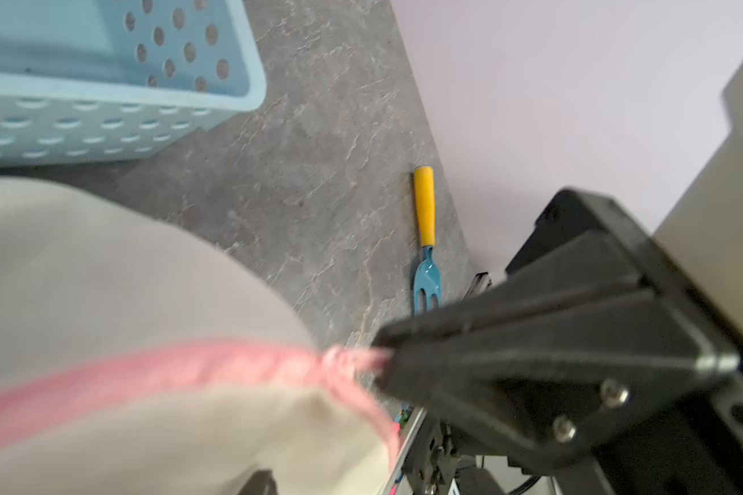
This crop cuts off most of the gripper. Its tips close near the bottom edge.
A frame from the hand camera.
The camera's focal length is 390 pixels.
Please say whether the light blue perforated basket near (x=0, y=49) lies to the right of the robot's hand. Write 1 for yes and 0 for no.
0
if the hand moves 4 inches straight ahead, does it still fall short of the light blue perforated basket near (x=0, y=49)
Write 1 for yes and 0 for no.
1
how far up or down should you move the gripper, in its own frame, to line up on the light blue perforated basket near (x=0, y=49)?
Offset is 3.7 inches up.
